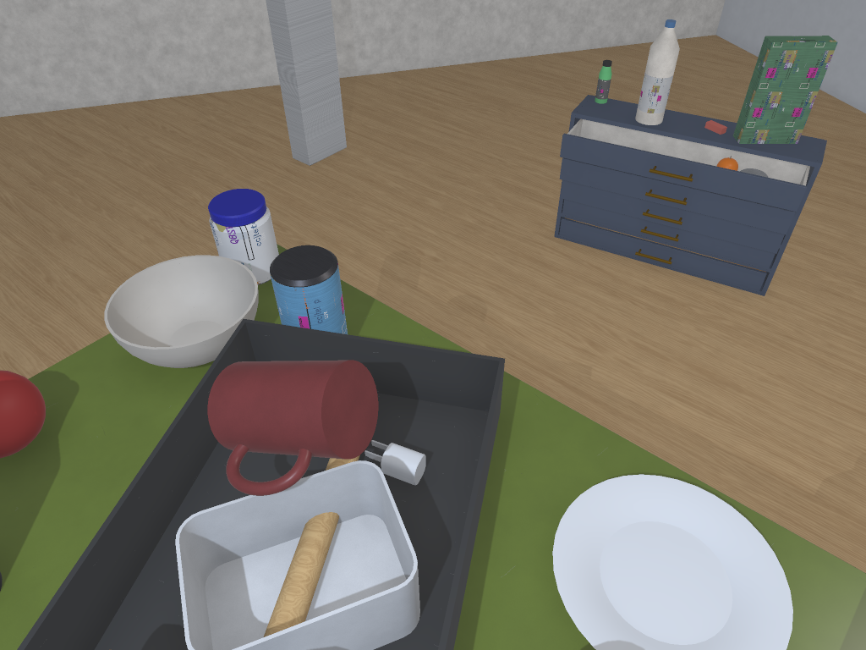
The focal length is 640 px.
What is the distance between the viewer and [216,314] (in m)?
0.74

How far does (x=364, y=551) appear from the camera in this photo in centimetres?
51.6

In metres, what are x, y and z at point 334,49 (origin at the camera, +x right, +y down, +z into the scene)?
(-0.433, -1.210, 2.793)

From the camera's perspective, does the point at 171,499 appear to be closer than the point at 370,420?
No

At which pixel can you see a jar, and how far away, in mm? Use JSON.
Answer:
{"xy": [244, 230], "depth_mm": 729}

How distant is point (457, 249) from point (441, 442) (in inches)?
75.10

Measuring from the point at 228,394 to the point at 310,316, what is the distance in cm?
14.8

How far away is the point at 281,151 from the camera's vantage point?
3095mm

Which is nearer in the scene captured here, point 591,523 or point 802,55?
point 591,523

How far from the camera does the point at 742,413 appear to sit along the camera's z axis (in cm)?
183.7

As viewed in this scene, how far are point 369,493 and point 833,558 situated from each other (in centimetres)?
37.9

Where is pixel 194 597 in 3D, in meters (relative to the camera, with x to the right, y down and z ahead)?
(-0.167, 0.192, 0.446)

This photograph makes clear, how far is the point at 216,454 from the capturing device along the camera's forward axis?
594mm

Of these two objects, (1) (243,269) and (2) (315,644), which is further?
(1) (243,269)

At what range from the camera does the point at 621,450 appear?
59.5 centimetres

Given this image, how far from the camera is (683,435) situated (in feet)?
5.84

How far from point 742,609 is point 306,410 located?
0.36 m

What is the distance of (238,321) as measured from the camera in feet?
2.11

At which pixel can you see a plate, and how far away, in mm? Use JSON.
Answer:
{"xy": [668, 570], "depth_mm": 503}
